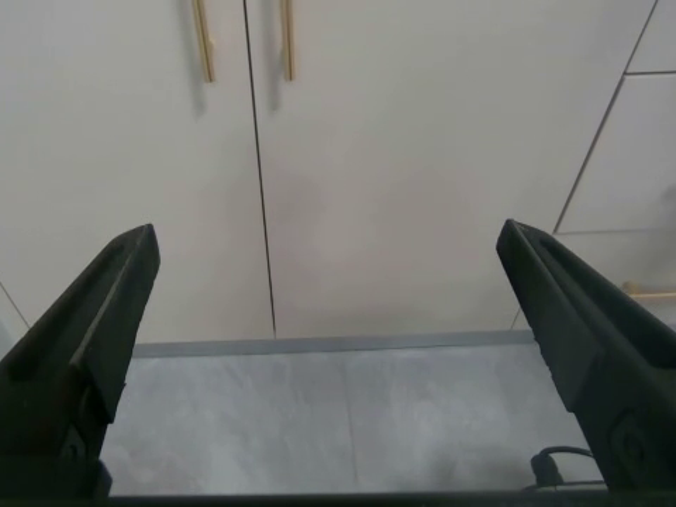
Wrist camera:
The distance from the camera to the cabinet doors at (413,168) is 22.8 in.
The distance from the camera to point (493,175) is 23.6 in.
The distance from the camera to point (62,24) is 16.6 in.
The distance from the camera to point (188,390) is 31.7 in.
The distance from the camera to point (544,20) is 18.9 in.
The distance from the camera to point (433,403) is 32.2 in.
